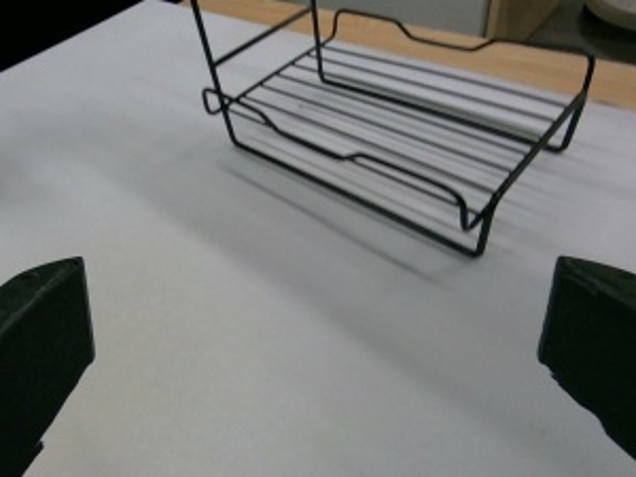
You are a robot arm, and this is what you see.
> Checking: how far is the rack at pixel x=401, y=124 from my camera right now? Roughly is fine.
The range from the camera to the rack at pixel x=401, y=124 is 34 cm.
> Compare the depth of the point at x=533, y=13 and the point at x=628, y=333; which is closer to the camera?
Of the two, the point at x=533, y=13 and the point at x=628, y=333, the one nearest the camera is the point at x=628, y=333.
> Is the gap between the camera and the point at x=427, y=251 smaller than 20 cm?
no
